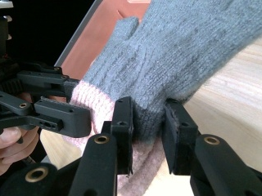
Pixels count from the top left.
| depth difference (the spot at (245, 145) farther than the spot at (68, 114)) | 7.8 centimeters. |
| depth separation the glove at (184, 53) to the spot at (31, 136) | 9.1 centimeters. |
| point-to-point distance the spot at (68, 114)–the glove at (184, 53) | 8.3 centimeters. |
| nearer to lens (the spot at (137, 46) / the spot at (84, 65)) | The spot at (137, 46). |
